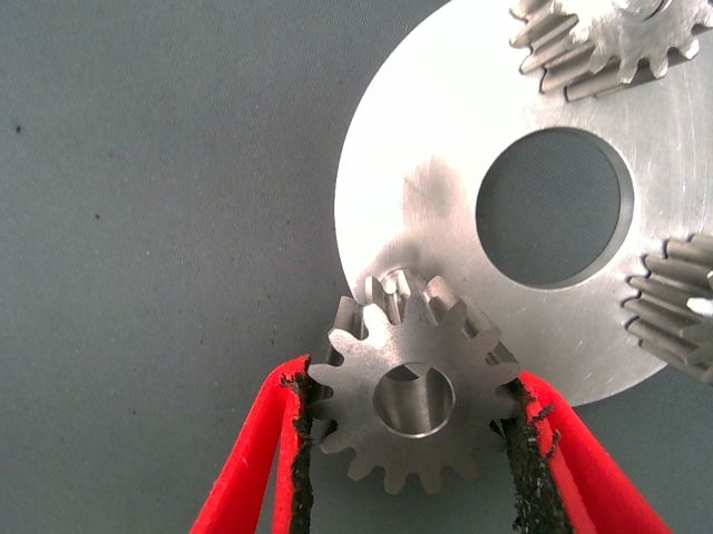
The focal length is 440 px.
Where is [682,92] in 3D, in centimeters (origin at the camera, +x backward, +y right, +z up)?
(-13.1, 9.7, 5.5)

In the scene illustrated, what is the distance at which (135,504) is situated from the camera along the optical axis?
16.3 centimetres

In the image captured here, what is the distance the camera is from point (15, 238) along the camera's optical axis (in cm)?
13.9

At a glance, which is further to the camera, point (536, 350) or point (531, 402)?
point (536, 350)

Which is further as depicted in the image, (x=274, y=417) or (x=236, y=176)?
(x=236, y=176)

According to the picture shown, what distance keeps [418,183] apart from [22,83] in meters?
0.123

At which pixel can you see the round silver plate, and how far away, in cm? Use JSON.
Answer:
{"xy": [429, 211], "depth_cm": 13.6}

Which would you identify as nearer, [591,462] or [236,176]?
[591,462]

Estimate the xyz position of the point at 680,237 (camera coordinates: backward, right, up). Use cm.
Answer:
(-14.1, 10.4, 1.2)

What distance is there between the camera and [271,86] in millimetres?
133

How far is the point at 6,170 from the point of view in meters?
0.135

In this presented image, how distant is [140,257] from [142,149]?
0.114 feet

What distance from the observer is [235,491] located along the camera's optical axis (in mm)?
63

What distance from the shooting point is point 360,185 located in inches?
5.27

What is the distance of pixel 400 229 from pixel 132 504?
0.474ft

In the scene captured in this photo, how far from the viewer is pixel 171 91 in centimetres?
13.2

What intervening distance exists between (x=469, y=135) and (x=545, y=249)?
0.156 feet

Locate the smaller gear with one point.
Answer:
(410, 398)

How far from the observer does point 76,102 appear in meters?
0.132
